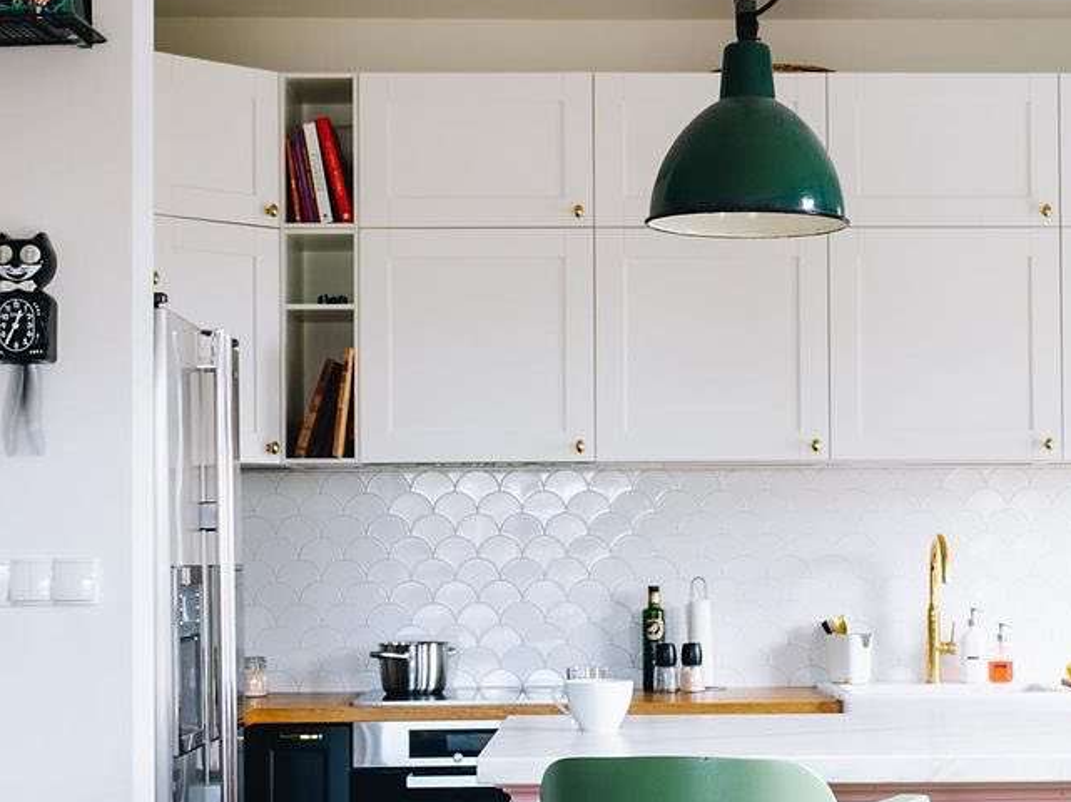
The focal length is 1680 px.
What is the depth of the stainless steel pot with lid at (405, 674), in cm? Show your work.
Edge pixels: (371, 658), (448, 658)
Actual span ≈ 20.3 cm
Span in pixels = 448 − 371 = 77 px
Depth = focal length × actual span ÷ span in pixels = 1680 × 20.3 ÷ 77 = 442.9 cm
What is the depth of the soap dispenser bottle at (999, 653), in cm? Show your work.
Edge pixels: (1000, 623), (1000, 685)
Actual span ≈ 17.3 cm
Span in pixels = 685 − 623 = 62 px
Depth = focal length × actual span ÷ span in pixels = 1680 × 17.3 ÷ 62 = 468.8 cm
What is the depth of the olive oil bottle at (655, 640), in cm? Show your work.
Edge pixels: (653, 585), (653, 694)
Actual span ≈ 30.2 cm
Span in pixels = 694 − 585 = 109 px
Depth = focal length × actual span ÷ span in pixels = 1680 × 30.2 ÷ 109 = 465.5 cm
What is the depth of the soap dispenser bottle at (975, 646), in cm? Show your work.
Edge pixels: (976, 608), (973, 684)
Actual span ≈ 21.2 cm
Span in pixels = √((976 − 973)² + (684 − 608)²) = 76 px
Depth = focal length × actual span ÷ span in pixels = 1680 × 21.2 ÷ 76 = 468.6 cm
